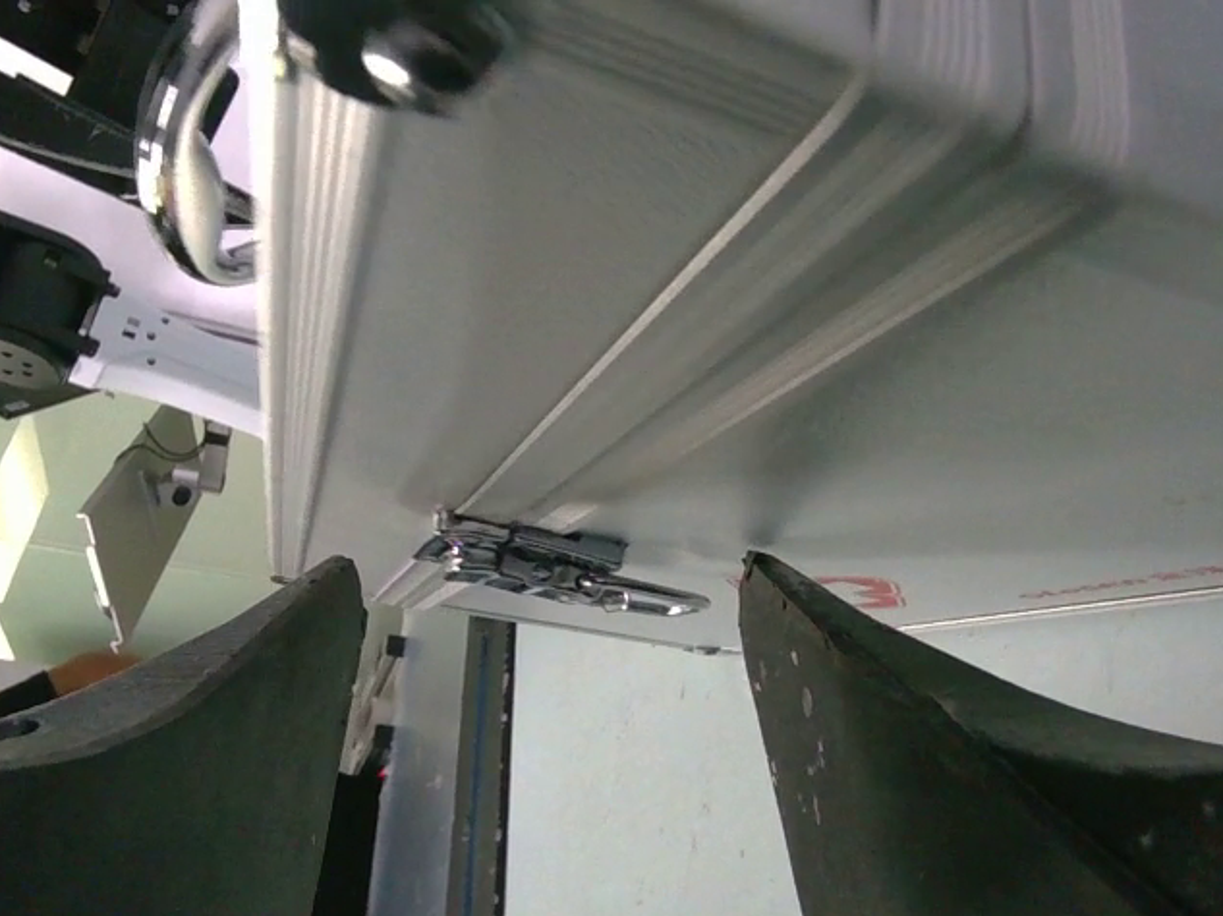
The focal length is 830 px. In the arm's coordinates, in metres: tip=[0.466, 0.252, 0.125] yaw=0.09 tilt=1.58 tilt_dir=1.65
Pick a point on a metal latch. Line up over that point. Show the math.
Metal latch: pixel (514, 559)
Spot straight below the gripper: (1020, 669)
Offset right in the picture ≈ -0.011 m
Offset up in the picture ≈ 0.007 m
Picture right, in the arm's axes = (cos(yaw), sin(yaw)) = (cos(0.09), sin(0.09)) = (0.996, 0.090)
Picture up, in the arm's axes = (-sin(yaw), cos(yaw)) = (-0.090, 0.996)
Move = offset right × picture right + offset up × picture up = -0.011 × (0.996, 0.090) + 0.007 × (-0.090, 0.996) = (-0.012, 0.006) m
Target = tip + move = (0.466, 0.252) + (-0.012, 0.006) = (0.454, 0.258) m
Distance to move = √((-0.012)² + 0.006²) = 0.013 m
Already lined up (within 0.02 m)? 0.013 < 0.02, so yes
